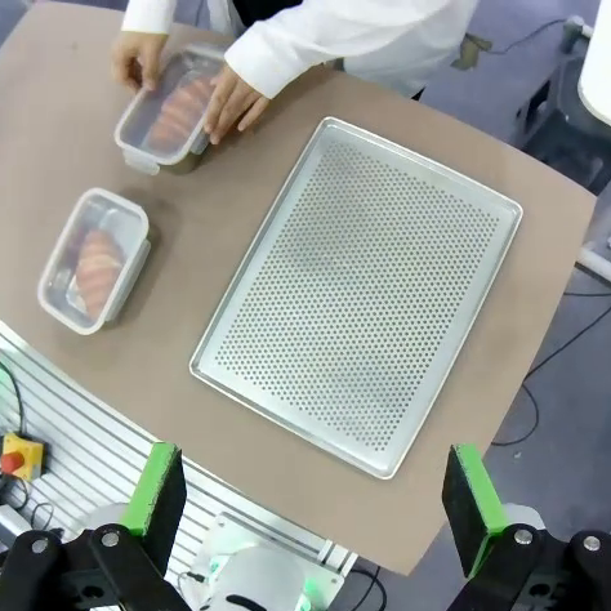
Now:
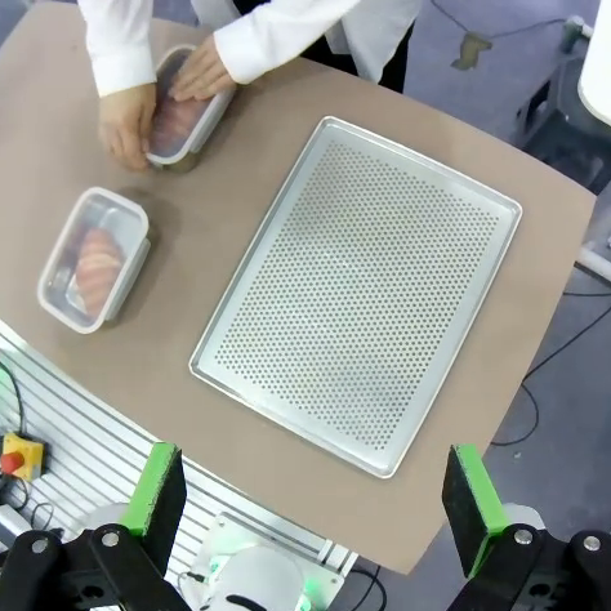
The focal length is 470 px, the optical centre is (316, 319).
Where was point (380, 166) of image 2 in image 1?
[381, 167]
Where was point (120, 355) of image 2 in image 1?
[120, 355]
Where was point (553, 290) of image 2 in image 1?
[554, 291]
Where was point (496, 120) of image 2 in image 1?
[496, 120]
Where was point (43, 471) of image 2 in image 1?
[43, 471]
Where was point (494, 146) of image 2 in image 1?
[494, 147]
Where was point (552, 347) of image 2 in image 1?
[552, 347]
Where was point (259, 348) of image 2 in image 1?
[260, 349]
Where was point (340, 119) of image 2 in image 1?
[341, 120]
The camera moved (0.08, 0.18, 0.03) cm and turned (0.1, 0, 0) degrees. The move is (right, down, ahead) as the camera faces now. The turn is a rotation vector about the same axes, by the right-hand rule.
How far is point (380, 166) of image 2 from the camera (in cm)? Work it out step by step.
In image 1: (381, 167)
Lens distortion: small
Corrected for the turn = (381, 167) rotated by (-0.1, 0, 0) degrees = (381, 168)
Shift in y = 168 − 166 = 2 px, too small to triangulate
Depth by eye ≈ 61.9 cm
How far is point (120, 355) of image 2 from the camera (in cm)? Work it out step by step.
In image 1: (120, 355)
Lens distortion: too large to triangulate
Depth by eye ≈ 64.3 cm
